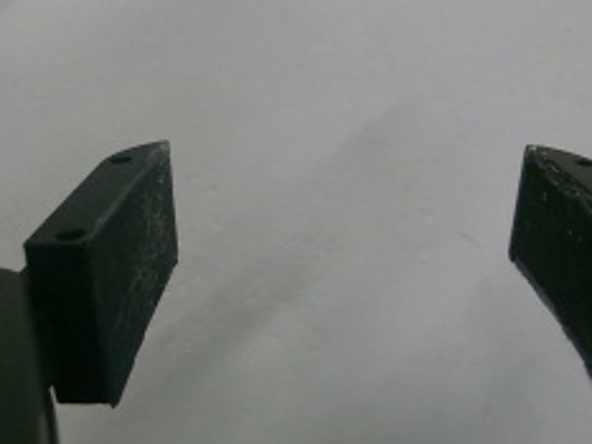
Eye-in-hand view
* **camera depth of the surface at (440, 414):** 147mm.
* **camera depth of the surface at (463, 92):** 177mm.
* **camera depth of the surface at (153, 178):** 99mm.
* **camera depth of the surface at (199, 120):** 169mm.
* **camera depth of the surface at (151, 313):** 97mm.
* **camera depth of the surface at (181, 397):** 146mm.
